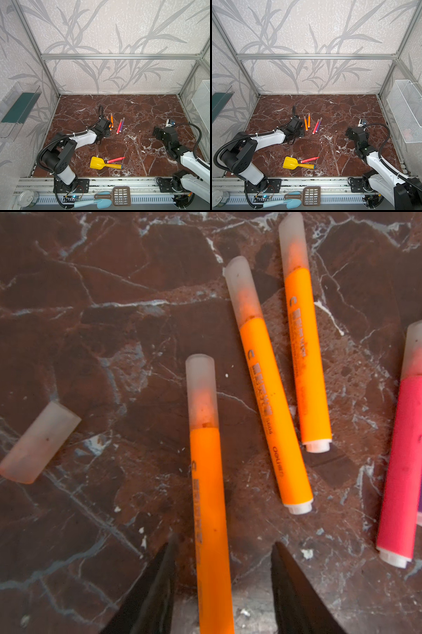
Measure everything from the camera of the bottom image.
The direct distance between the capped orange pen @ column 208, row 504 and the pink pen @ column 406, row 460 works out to 109 mm.
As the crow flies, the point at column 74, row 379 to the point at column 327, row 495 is 150 mm.
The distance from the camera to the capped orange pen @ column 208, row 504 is 113 mm.
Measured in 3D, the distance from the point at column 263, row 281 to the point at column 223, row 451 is 102 mm.
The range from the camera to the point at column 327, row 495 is 129 mm.
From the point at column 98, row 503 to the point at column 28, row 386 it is 68 mm.
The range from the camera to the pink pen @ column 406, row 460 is 123 mm.
